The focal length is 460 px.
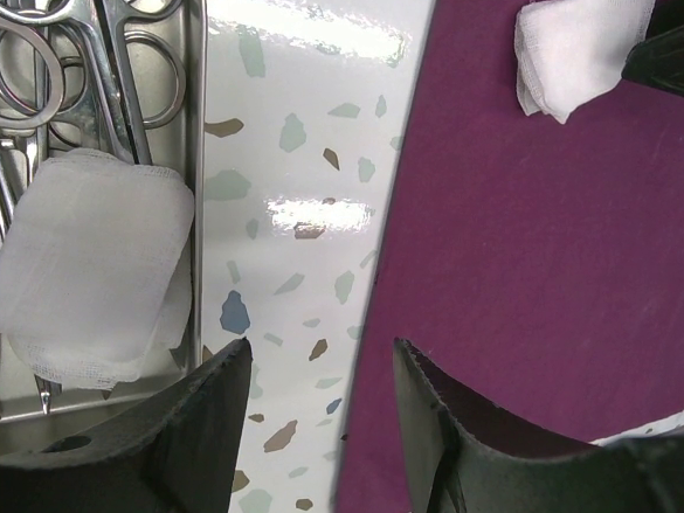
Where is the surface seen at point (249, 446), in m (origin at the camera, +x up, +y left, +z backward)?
(-0.097, 0.047, -0.229)

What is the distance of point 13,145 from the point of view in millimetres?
136

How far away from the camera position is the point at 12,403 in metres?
0.167

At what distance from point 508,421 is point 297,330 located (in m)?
0.142

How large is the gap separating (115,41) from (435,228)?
15.2 cm

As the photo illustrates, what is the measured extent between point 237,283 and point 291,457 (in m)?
0.114

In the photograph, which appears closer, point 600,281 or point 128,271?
point 128,271

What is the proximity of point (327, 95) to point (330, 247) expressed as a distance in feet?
0.210

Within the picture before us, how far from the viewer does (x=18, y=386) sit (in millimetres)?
165

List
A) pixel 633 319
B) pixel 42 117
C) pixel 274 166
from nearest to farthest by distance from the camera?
pixel 42 117 → pixel 274 166 → pixel 633 319

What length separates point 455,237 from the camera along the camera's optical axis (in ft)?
0.760

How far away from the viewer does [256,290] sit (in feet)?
0.641

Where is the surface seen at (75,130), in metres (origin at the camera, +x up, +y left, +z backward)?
(0.039, 0.082, -0.142)

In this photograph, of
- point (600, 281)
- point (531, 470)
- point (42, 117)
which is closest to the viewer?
point (531, 470)

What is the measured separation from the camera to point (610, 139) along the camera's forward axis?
25.5 cm

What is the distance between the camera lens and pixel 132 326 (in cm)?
15.2

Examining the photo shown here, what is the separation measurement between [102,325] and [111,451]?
0.313 feet

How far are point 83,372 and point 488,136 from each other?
0.195 m

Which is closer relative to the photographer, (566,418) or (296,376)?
(296,376)

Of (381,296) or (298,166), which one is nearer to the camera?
(298,166)

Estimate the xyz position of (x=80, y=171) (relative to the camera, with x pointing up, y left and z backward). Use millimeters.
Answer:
(23, 70, -123)

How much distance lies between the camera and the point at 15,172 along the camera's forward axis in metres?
0.138

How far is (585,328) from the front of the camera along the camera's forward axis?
32.2 centimetres
